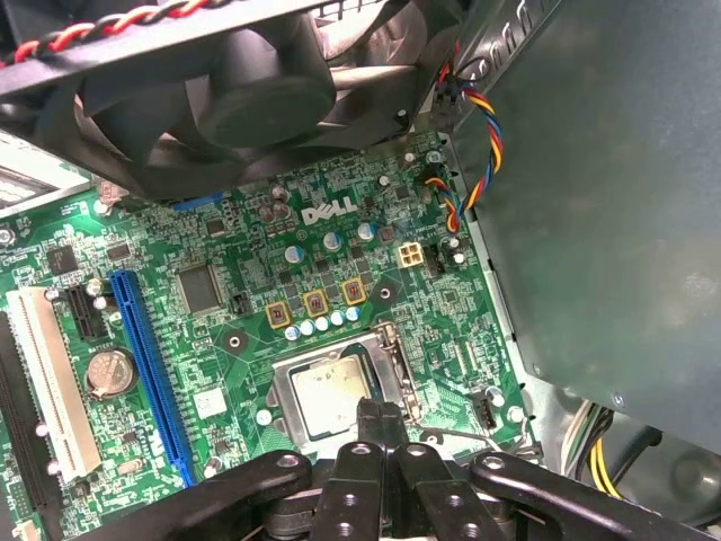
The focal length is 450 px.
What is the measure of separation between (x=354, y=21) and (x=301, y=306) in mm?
132

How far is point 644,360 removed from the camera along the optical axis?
134 mm

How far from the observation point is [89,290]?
19.6cm

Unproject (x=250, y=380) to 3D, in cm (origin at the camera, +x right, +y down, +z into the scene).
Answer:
(-5.1, 4.8, 21.2)

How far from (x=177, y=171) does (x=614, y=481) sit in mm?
251

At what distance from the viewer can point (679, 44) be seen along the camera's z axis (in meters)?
0.091

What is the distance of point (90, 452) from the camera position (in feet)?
0.659

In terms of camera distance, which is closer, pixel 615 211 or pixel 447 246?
pixel 615 211

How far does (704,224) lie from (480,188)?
6.6cm

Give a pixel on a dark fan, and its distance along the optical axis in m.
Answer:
(227, 102), 0.104 m

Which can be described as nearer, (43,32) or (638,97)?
(43,32)

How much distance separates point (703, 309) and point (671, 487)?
187mm

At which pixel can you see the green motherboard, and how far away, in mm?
(227, 306), 213 mm

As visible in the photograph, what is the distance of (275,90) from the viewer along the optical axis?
0.344 feet

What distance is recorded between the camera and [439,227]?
22.1cm

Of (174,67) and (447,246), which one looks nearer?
(174,67)

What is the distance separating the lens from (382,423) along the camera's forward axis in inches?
5.77

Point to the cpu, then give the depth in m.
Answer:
[332,397], 0.209 m

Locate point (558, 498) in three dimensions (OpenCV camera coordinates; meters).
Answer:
(0.041, 0.045, 0.091)

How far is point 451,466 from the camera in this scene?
0.114m

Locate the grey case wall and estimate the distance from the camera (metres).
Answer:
(608, 203), 0.128 metres
